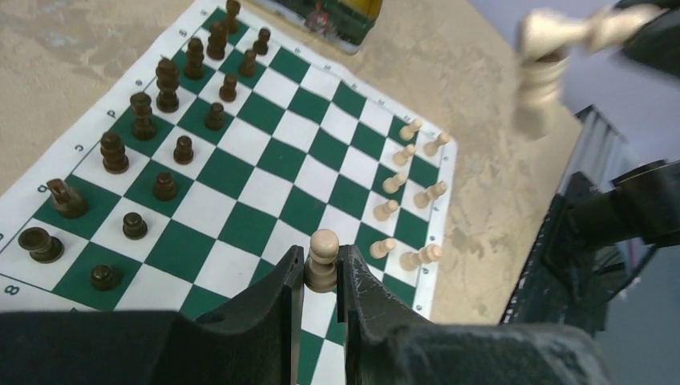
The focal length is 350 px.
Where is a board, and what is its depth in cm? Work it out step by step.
Location: (284, 176)
Opposite edges: (46, 153), (454, 168)
Size in pixels = sqrt((454 - 46)**2 + (168 - 153)**2) = 408 px
True size ~ 38.2 cm
Depth = focal length * true size / size in pixels = 350 * 38.2 / 408 = 32.8 cm
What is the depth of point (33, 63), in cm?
26.1
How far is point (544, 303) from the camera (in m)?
0.390
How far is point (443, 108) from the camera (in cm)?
45.4
